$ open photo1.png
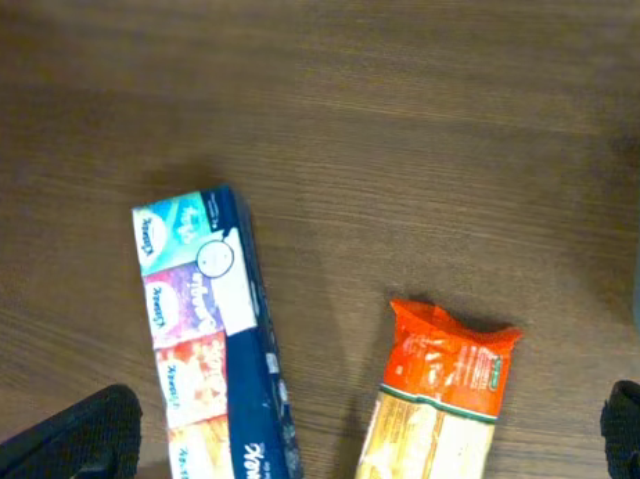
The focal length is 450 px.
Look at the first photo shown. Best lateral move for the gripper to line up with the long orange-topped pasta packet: right.
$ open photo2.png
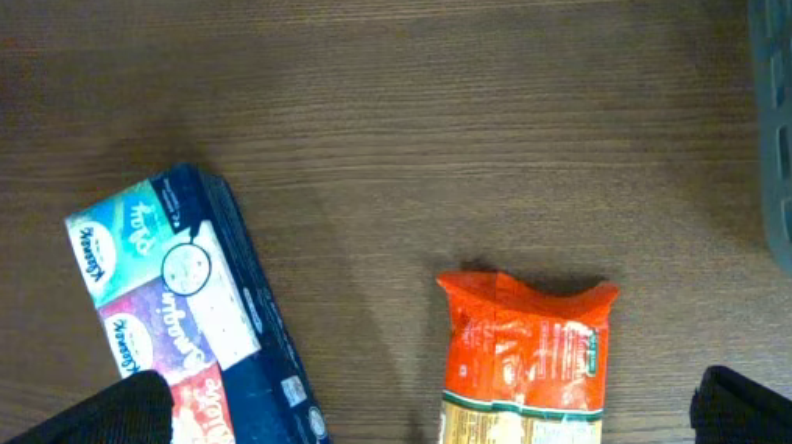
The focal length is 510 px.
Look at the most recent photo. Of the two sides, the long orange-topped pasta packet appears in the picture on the right.
